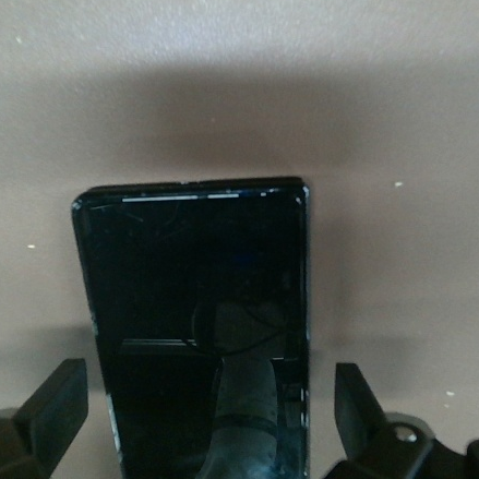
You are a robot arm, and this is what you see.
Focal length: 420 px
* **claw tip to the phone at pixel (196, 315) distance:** 1.7 inches
